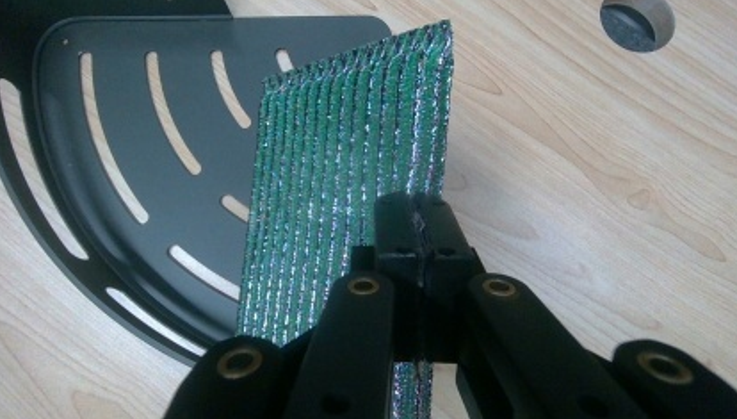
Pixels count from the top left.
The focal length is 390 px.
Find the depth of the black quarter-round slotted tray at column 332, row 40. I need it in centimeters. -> about 24.3 cm
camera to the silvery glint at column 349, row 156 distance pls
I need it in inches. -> about 5.4 in
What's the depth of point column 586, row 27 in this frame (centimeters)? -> about 25.1 cm
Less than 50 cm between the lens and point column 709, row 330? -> yes
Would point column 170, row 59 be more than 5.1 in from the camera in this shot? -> yes
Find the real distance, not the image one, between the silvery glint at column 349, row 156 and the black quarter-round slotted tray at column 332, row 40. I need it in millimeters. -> about 140 mm
